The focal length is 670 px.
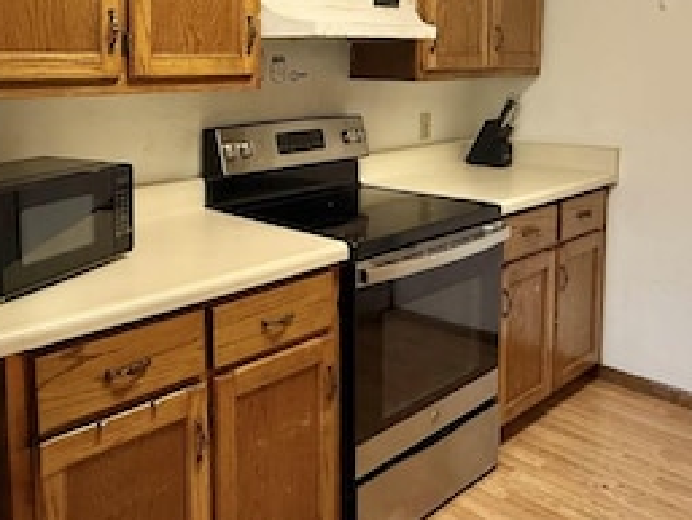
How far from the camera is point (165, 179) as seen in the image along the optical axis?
6.80ft

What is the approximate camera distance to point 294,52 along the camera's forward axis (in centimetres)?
238

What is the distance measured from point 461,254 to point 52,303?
1297 mm

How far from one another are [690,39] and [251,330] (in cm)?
221

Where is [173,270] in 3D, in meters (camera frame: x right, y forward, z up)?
(-0.41, 1.56, -0.02)

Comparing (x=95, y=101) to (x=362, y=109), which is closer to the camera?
(x=95, y=101)

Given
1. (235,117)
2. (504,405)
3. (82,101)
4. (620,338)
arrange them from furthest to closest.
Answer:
1. (620,338)
2. (504,405)
3. (235,117)
4. (82,101)

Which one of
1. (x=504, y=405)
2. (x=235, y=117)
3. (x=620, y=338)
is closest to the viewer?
(x=235, y=117)

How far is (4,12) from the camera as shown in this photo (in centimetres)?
129

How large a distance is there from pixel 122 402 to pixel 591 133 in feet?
8.03

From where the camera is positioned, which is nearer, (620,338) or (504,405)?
(504,405)

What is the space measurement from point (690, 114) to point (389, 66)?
1.23 m

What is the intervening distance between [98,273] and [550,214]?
1825 mm

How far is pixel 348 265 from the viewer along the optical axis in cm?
187

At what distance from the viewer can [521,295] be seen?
2.66 m

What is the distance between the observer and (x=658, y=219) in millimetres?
3057

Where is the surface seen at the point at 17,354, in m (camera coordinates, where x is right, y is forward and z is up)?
(-0.62, 1.22, -0.17)

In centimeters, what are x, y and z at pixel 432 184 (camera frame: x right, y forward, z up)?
(32, 280, 33)

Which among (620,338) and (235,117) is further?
(620,338)

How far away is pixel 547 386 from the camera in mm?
2947

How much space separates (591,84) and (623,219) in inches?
23.1

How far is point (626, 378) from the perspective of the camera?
129 inches

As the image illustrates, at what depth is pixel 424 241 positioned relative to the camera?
81.1 inches
